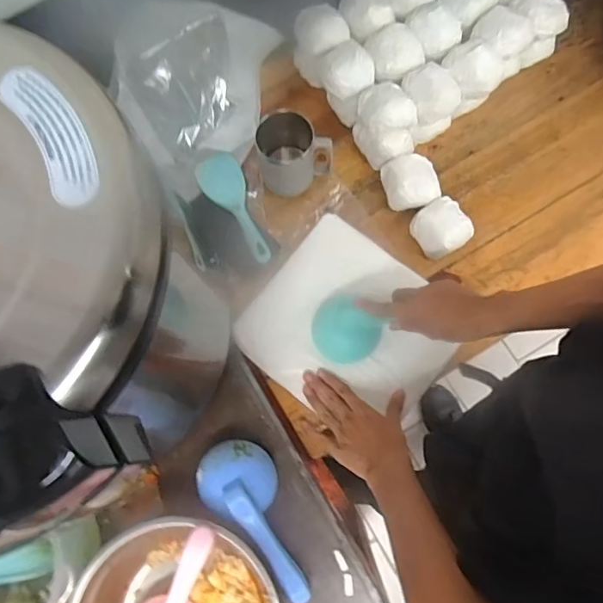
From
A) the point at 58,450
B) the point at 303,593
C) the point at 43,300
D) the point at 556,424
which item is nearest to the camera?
the point at 58,450

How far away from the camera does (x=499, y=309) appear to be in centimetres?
57.6

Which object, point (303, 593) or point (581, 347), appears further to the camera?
point (303, 593)

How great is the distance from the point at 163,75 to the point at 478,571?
2.308ft

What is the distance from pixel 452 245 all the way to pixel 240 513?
461 millimetres

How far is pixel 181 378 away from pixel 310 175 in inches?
14.36

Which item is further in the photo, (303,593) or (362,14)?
(362,14)

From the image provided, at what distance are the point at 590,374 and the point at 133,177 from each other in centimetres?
37.5

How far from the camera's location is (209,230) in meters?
0.783

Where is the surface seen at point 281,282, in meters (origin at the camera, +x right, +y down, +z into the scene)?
(-0.028, -0.027, 0.731)

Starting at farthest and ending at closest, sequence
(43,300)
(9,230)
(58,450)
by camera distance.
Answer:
(43,300) > (9,230) > (58,450)

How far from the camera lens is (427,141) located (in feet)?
2.631

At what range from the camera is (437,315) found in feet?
1.960

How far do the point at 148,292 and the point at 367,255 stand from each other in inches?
15.29

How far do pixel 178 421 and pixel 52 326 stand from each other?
35.8 cm

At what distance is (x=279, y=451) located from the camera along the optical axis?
2.098 feet

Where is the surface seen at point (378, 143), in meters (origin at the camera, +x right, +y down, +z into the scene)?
(0.113, -0.234, 0.752)

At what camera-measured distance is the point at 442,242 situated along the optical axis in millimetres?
729

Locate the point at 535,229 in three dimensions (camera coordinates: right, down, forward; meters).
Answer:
(0.356, -0.110, 0.767)

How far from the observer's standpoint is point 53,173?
352 mm

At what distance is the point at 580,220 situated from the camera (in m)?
0.770

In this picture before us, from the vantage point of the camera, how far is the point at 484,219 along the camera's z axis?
76.8 cm

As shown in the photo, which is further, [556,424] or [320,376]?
[320,376]
